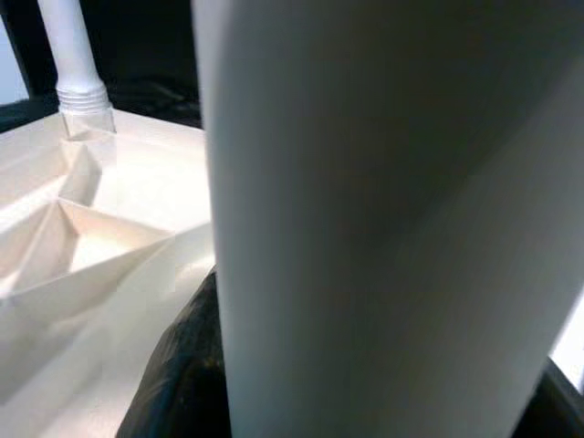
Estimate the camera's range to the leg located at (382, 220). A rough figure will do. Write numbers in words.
Two inches
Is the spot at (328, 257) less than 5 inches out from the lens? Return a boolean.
True
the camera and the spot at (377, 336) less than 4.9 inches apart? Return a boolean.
True
